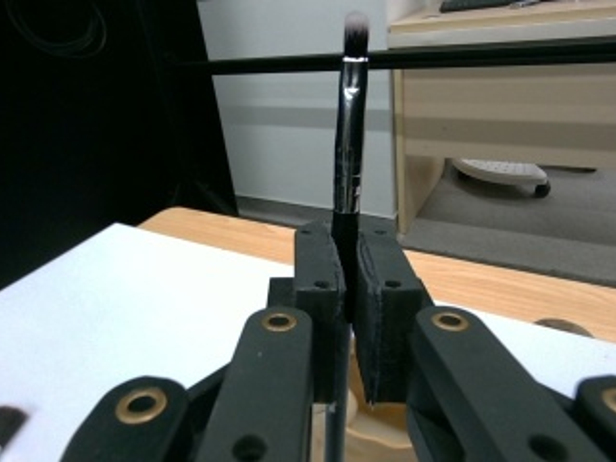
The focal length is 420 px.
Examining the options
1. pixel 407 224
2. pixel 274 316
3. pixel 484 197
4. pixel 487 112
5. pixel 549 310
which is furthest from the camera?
pixel 484 197

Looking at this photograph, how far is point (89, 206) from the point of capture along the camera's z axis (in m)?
1.40

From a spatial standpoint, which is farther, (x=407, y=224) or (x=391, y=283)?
(x=407, y=224)

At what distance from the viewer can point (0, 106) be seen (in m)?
1.14

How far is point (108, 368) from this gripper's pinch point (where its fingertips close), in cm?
31.2

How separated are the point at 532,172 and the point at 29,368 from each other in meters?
1.77

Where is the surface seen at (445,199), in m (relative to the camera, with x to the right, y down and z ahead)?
(0.589, -0.135, 1.792)

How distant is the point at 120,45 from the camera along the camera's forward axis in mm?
1380

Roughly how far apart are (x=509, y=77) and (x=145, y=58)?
1.13 metres

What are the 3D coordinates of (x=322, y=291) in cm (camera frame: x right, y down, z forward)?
(0.3, 1.1, 7.9)

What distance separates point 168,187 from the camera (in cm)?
165.8

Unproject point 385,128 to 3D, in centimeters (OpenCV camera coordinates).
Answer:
(26.2, -34.5, 140.6)

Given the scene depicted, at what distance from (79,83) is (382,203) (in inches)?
42.87

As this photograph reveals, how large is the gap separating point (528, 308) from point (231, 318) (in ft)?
0.88

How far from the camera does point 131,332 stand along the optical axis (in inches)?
15.12

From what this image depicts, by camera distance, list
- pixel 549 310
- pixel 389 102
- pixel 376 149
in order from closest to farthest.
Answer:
pixel 549 310 < pixel 389 102 < pixel 376 149

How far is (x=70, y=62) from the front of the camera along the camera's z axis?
50.01 inches

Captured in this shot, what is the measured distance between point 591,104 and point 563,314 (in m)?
1.01

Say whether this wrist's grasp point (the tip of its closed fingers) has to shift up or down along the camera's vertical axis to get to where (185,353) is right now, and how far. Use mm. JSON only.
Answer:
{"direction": "down", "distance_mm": 95}

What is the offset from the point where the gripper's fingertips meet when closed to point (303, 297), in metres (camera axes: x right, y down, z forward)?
(-0.009, 0.004, -0.033)

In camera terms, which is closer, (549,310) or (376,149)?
(549,310)

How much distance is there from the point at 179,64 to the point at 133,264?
1.09m

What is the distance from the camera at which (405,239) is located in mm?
1561

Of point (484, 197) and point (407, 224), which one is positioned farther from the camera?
point (484, 197)

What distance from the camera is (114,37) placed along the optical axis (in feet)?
4.46

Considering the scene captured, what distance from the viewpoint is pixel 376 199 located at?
1563 mm

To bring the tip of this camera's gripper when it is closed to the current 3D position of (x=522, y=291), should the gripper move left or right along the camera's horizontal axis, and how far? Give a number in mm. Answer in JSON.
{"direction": "right", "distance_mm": 194}
